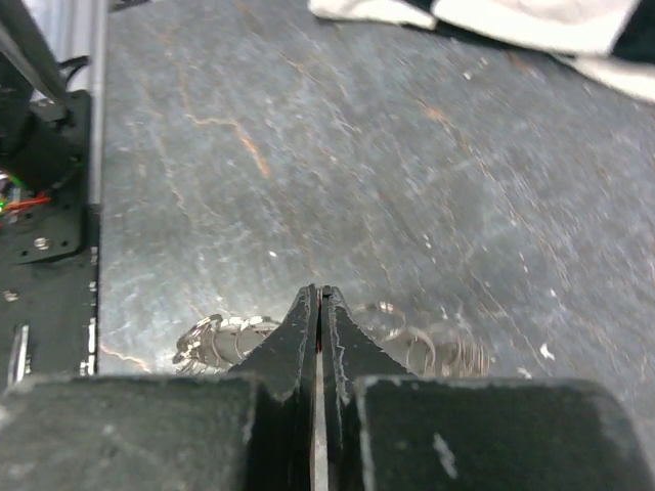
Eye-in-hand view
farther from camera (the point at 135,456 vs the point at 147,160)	point at 147,160
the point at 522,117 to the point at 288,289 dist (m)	0.263
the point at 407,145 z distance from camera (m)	0.407
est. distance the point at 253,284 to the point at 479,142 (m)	0.237
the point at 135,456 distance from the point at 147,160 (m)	0.455
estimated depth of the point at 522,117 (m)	0.402
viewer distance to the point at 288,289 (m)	0.368
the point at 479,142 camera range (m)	0.398
